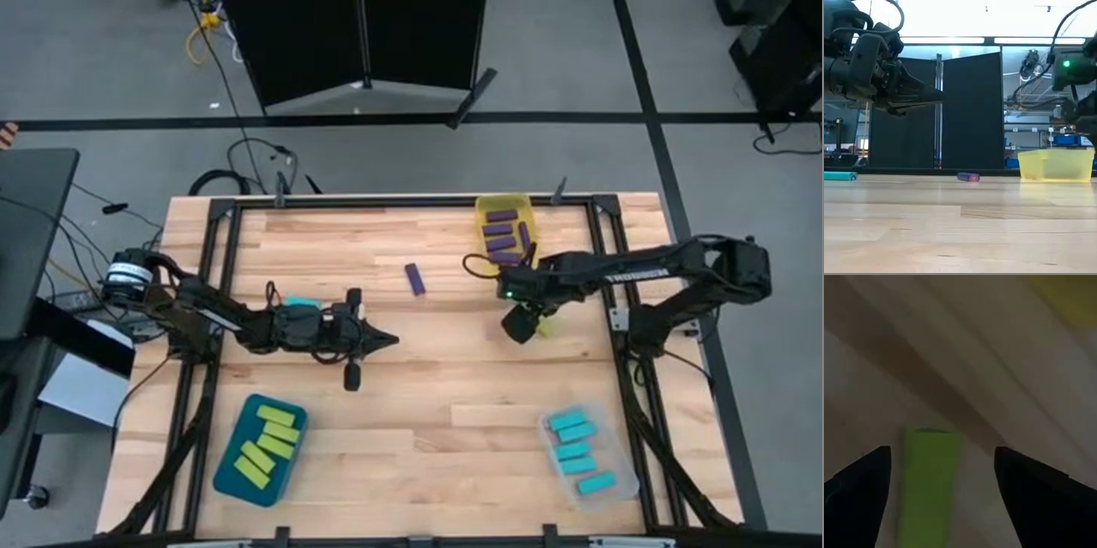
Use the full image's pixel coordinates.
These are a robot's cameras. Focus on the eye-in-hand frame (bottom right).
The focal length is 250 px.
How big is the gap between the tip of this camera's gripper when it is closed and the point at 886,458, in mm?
29

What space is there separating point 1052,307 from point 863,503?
13.1 centimetres

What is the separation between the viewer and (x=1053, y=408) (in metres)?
0.148

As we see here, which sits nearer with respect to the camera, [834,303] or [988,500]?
[834,303]

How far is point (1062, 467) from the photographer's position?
0.156 m

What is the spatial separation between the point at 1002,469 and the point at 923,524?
0.213ft

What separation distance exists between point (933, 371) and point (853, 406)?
44 millimetres

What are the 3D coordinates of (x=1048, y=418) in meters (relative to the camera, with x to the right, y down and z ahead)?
(0.049, 0.004, 0.148)

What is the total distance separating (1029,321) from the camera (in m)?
0.136

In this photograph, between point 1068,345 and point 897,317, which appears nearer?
point 897,317

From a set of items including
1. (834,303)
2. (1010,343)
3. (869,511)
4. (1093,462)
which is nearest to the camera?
(869,511)

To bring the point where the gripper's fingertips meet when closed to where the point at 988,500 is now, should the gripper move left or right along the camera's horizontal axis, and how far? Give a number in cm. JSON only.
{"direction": "right", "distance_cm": 2.3}

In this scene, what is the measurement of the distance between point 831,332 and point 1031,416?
4.47 inches

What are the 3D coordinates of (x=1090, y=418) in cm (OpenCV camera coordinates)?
(7.4, 0.4, 15.6)

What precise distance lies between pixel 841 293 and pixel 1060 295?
4.29 inches

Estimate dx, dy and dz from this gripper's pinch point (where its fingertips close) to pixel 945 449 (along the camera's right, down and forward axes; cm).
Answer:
(-0.1, 0.1, 2.2)

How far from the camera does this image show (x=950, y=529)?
0.143 meters

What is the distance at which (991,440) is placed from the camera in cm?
14.1

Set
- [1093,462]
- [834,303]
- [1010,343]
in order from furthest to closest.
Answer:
[1093,462] → [1010,343] → [834,303]

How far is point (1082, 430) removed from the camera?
0.156 metres

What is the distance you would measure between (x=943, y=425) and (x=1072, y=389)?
7.7 cm

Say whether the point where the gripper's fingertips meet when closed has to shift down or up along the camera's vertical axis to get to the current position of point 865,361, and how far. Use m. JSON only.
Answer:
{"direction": "up", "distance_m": 0.044}

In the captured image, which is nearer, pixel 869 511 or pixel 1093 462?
pixel 869 511

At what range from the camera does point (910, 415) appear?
0.126m

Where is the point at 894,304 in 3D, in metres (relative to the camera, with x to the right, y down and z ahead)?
(-0.032, -0.052, 0.115)

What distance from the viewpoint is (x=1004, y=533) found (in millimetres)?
153

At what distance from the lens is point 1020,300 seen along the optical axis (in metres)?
0.133
